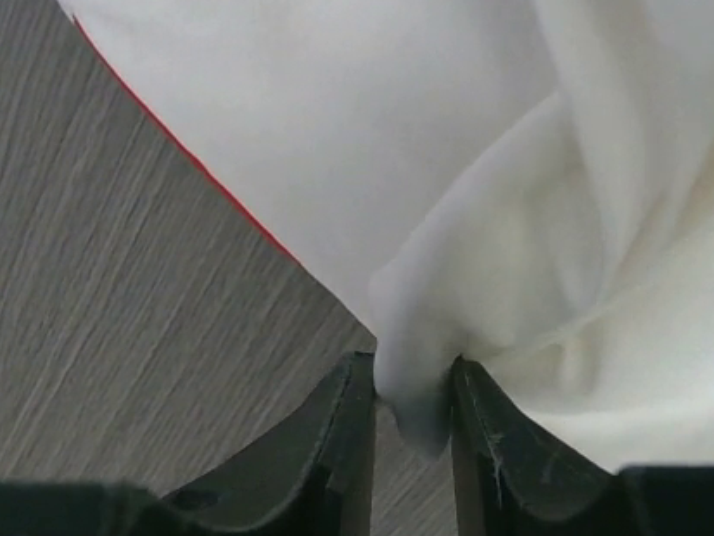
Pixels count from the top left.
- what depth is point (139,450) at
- 24.2 centimetres.
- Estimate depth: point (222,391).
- 22.0 centimetres.
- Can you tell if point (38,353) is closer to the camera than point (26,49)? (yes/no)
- No.
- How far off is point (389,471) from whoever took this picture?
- 20.3 centimetres.
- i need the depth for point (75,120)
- 21.6 centimetres.
